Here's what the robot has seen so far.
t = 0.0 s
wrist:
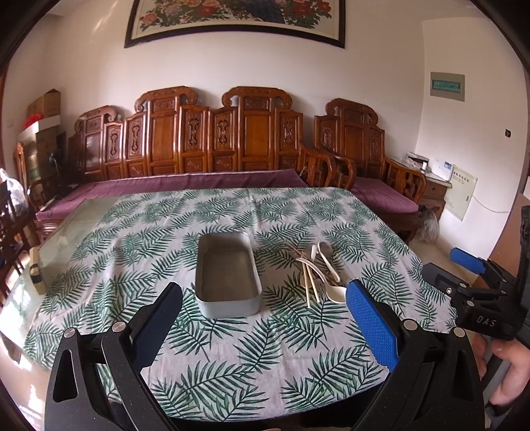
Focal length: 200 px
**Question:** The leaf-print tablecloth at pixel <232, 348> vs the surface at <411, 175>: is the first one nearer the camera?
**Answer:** yep

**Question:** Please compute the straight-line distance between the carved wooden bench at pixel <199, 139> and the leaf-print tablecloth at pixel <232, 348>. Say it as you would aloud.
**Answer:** one hundred forty centimetres

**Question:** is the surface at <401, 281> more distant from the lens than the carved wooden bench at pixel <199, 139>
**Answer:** nope

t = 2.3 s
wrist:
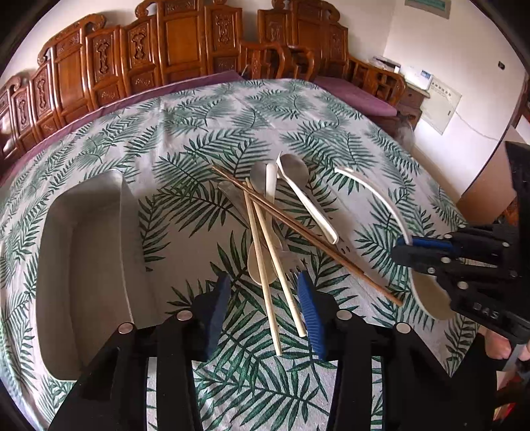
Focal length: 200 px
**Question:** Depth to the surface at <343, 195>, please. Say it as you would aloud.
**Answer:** twenty-six centimetres

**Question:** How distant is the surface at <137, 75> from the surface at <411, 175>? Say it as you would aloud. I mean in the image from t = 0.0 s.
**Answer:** two hundred twenty-nine centimetres

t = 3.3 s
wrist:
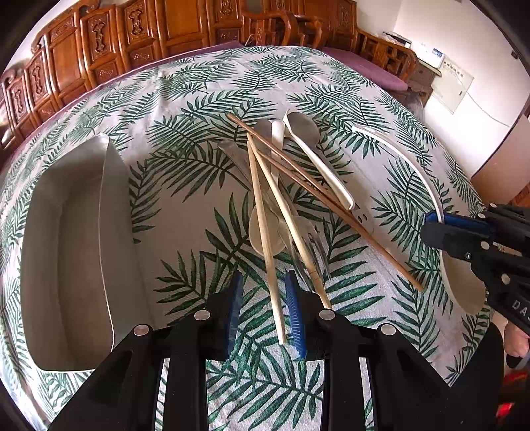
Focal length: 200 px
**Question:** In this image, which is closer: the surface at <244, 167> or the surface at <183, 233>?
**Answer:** the surface at <183, 233>

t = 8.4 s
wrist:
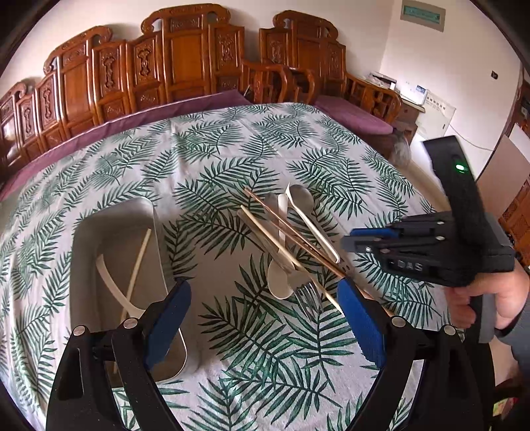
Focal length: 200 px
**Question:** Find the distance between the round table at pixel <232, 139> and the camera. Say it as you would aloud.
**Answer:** forty-two centimetres

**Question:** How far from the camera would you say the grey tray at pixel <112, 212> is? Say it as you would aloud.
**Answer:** twenty-one centimetres

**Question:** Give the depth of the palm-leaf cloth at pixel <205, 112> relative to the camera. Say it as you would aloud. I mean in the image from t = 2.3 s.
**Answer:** thirty-seven centimetres

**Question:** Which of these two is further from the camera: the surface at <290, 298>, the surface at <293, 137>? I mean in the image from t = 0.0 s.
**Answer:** the surface at <293, 137>

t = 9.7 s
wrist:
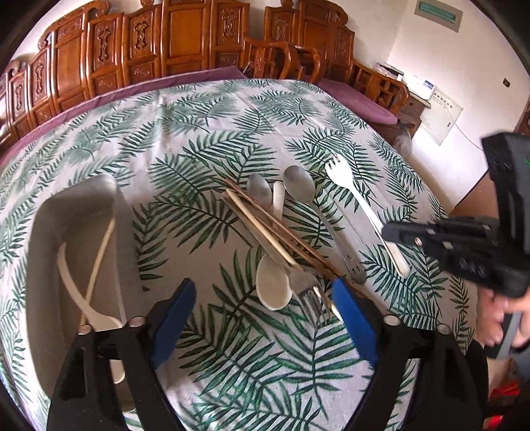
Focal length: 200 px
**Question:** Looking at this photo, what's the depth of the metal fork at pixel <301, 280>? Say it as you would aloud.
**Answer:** seventeen centimetres

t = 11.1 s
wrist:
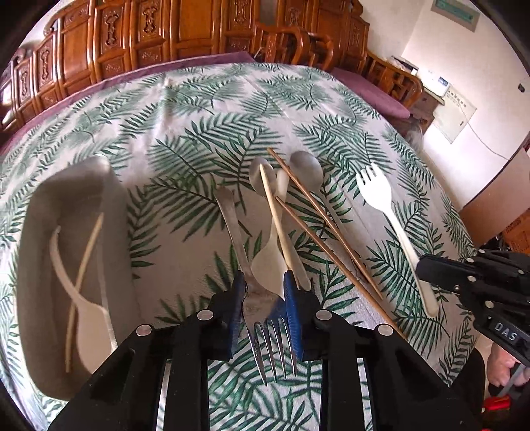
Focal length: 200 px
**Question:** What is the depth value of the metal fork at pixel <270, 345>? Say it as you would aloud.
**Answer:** fourteen centimetres

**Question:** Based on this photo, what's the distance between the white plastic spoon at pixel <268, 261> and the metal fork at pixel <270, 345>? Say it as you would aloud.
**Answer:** seven centimetres

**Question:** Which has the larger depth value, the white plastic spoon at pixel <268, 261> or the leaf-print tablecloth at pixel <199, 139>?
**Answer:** the leaf-print tablecloth

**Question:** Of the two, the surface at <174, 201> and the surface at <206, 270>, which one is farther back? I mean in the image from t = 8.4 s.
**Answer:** the surface at <174, 201>

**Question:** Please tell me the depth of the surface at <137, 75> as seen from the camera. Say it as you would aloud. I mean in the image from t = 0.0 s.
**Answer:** one hundred four centimetres

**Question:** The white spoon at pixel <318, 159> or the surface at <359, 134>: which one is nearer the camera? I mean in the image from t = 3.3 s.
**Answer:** the white spoon at pixel <318, 159>

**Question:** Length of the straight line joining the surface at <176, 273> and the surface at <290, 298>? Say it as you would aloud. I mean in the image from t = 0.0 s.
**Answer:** twenty-seven centimetres

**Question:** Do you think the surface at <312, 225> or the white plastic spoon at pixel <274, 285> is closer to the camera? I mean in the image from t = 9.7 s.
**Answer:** the white plastic spoon at pixel <274, 285>

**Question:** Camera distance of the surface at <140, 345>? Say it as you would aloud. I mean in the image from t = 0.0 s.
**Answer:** six centimetres

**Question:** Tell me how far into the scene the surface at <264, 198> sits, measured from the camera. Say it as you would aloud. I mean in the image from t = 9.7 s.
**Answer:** twenty-three centimetres

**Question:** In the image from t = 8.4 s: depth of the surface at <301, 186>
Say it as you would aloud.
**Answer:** thirty-one centimetres

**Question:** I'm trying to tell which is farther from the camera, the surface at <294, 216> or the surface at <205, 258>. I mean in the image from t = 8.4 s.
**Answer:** the surface at <294, 216>

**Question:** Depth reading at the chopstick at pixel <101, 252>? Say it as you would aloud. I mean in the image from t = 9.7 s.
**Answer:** sixteen centimetres

